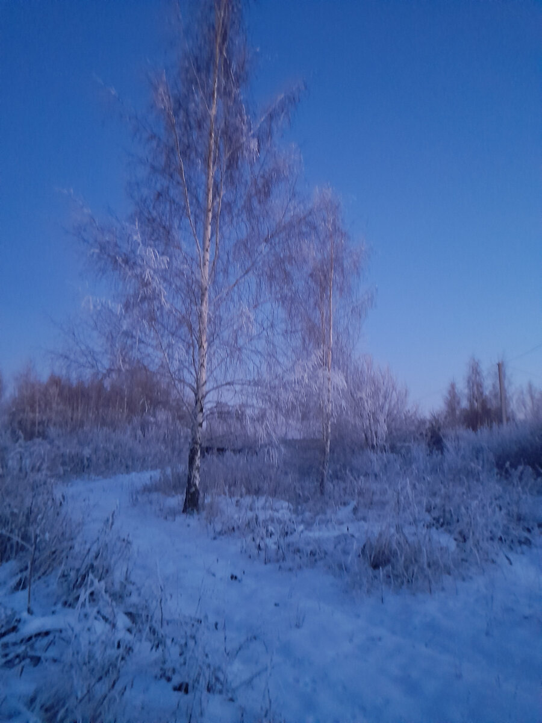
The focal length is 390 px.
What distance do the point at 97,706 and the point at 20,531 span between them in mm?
2139

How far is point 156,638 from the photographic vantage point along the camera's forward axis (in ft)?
8.75

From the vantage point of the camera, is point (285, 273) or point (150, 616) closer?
point (150, 616)

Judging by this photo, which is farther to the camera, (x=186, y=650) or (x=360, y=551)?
(x=360, y=551)

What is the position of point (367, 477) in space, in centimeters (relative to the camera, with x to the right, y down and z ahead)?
(273, 327, 1093)

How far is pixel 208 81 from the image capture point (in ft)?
22.8

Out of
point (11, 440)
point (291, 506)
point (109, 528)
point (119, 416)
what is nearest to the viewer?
point (109, 528)

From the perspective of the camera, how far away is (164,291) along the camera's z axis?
6.12 metres

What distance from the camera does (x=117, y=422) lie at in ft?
62.0

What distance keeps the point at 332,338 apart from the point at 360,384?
1.59 meters

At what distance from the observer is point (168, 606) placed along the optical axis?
3.39m

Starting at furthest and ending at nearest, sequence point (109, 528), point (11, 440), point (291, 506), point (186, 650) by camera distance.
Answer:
point (11, 440), point (291, 506), point (109, 528), point (186, 650)

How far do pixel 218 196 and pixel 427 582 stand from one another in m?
6.59

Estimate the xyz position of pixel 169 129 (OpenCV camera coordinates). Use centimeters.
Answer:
(-180, -411, 686)

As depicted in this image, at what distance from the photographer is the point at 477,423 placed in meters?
25.0

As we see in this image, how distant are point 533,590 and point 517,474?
197 inches

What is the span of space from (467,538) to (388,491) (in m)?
2.66

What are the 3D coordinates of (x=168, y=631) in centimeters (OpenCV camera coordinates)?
(-77, 202, 291)

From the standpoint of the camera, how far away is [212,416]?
6836 millimetres

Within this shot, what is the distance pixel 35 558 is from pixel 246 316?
4215 millimetres

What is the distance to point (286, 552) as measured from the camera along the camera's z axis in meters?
5.08

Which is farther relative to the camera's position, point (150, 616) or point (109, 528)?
point (109, 528)

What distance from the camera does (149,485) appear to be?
9242mm
